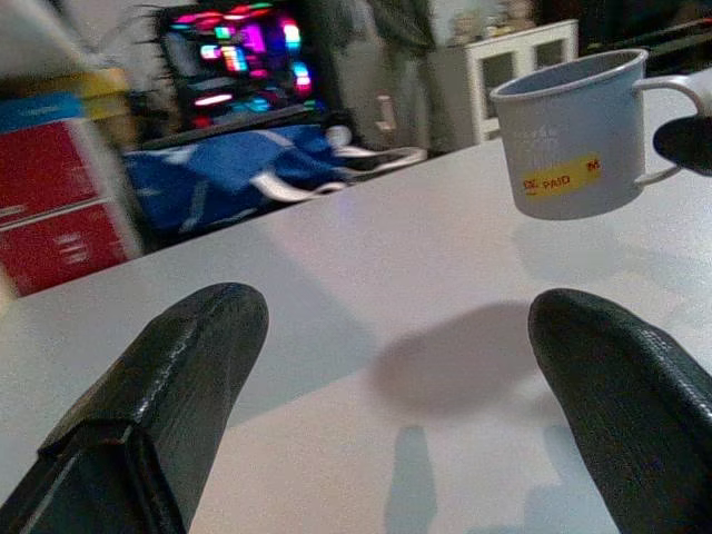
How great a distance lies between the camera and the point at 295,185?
32.53 inches

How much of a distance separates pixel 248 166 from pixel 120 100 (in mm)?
239

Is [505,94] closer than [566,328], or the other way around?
[566,328]

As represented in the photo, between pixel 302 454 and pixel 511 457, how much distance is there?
0.106 metres

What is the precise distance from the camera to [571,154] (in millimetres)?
262

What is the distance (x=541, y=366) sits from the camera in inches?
4.12

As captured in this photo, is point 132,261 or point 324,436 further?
point 132,261

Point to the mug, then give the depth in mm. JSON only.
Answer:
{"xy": [573, 134], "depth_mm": 256}

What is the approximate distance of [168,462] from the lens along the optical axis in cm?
6.2

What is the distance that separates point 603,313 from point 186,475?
0.245 feet

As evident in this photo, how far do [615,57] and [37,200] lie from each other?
2.099 feet

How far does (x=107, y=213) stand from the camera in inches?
23.96

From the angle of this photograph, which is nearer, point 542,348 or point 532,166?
point 542,348

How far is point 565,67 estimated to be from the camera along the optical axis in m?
0.294

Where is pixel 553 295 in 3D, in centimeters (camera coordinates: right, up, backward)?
(4.1, -0.6, -9.7)

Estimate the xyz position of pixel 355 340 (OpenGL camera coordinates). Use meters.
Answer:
(-0.003, -0.054, -0.328)

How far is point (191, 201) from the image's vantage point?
73.9cm

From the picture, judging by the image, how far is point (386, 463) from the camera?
223mm
